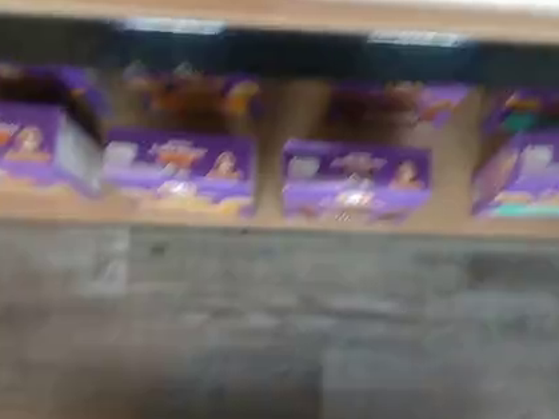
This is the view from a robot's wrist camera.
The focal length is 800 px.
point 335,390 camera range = 1.008 metres.
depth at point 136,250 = 1.035 metres.
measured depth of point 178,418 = 1.005 metres.
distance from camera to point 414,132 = 0.979 metres.
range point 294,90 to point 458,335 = 0.373 metres.
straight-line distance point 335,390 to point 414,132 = 0.336 metres.
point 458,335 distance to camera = 1.017 metres.
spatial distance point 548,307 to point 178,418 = 0.490 metres.
